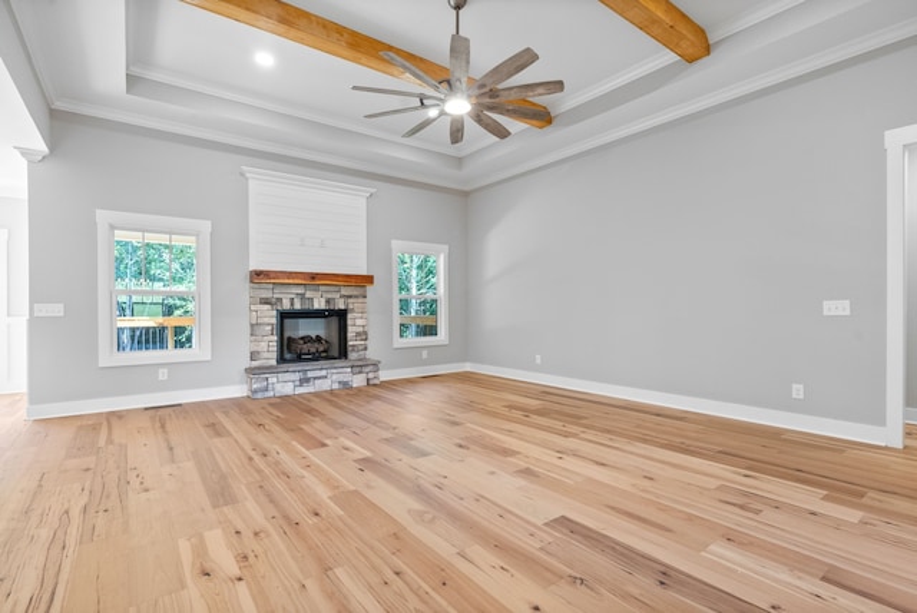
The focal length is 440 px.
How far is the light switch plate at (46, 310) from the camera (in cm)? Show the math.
Endpoints: (32, 310), (64, 310)
Physical size ≈ 31.2 cm
Size in pixels = 64 - 32 = 32 px
Depth = focal length × physical size / size in pixels = 440 × 31.2 / 32 = 429.0 cm
